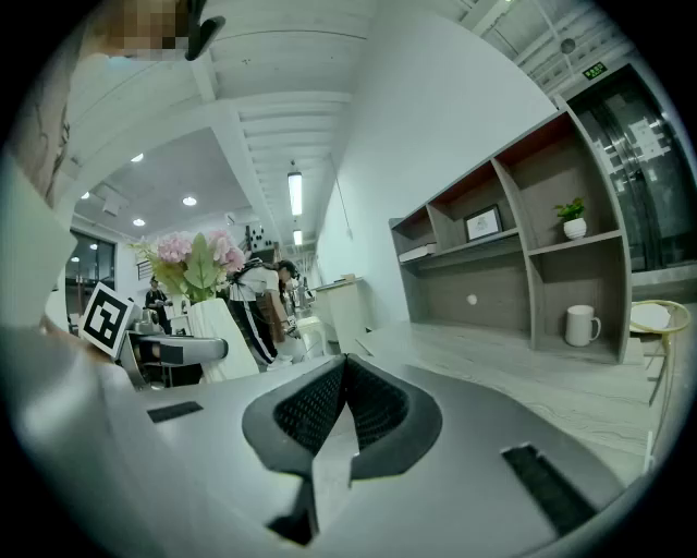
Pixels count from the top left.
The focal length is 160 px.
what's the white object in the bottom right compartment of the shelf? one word mug
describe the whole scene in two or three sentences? a gripper with dark, textured fingers points out over a light wood-look desk in a bright white room. on the right there's a shelf unit holding a small potted plant, a framed picture and a white mug, and on the left there are pink flowers and a black and white square marker. a person in dark pants with a white stripe is bending over in the background.
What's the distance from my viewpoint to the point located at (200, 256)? Somewhere near 16.9 cm.
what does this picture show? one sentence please it's a fisheye view from a gripper over a desk with a wooden shelf unit on the right, flowers on the left, and people in the background of a white room.
